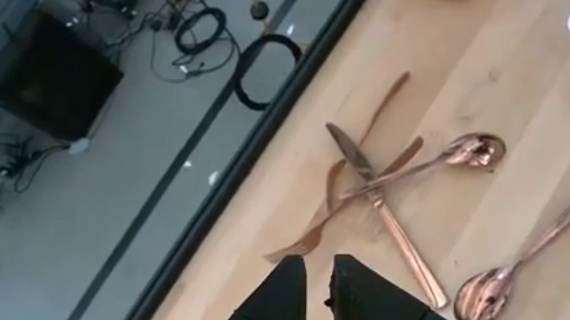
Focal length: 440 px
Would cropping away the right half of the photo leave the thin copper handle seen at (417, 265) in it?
No.
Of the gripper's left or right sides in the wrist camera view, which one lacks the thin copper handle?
Left.
